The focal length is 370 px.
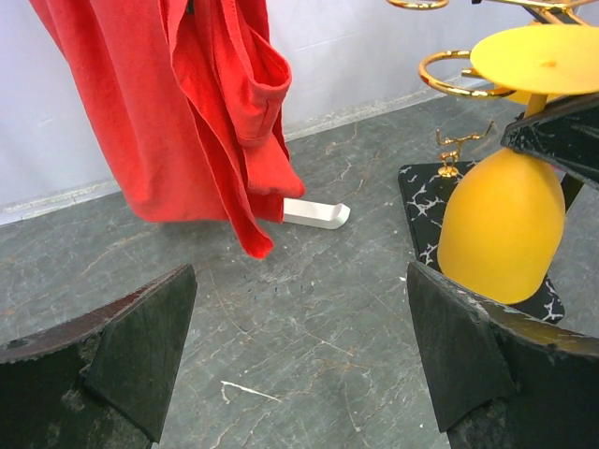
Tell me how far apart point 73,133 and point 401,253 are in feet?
1.65

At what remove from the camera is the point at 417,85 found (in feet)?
2.23

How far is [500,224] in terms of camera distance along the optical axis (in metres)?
0.23

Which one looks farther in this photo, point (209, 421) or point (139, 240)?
point (139, 240)

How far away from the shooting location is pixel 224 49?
9.27 inches

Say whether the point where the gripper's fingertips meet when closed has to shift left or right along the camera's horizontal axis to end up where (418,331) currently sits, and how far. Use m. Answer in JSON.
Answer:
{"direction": "right", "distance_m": 0.044}

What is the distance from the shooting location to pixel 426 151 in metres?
0.61

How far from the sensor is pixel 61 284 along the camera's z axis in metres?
0.49

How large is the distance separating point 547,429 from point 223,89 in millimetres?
248

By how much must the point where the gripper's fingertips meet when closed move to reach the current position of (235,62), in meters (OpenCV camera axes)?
(-0.043, -0.123, 0.085)

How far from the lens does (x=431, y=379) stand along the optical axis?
0.394ft

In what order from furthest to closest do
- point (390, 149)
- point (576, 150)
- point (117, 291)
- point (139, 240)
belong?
point (390, 149) → point (139, 240) → point (117, 291) → point (576, 150)

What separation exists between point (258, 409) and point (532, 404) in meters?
0.35

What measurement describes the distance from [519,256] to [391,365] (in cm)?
20.2

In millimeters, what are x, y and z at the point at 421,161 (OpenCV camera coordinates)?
(188, -101, 590)

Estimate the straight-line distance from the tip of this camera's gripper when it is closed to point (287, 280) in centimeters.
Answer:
32.1

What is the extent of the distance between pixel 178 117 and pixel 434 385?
0.999 feet

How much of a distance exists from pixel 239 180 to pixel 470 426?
0.25 m

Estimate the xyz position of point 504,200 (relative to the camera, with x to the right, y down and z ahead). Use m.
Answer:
(0.124, -0.014, 0.226)

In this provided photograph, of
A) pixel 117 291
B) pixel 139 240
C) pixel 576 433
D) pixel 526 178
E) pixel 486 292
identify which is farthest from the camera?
pixel 139 240

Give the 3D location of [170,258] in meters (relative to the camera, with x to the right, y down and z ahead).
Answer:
(-0.186, 0.048, 0.504)

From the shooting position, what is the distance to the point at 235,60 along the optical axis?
233 millimetres

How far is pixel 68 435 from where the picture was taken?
0.07 m

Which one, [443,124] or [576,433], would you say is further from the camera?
[443,124]

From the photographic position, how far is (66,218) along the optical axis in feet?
1.88

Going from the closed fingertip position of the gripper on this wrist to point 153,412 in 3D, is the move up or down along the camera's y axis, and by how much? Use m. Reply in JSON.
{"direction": "down", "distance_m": 0.037}

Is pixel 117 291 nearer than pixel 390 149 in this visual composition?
Yes
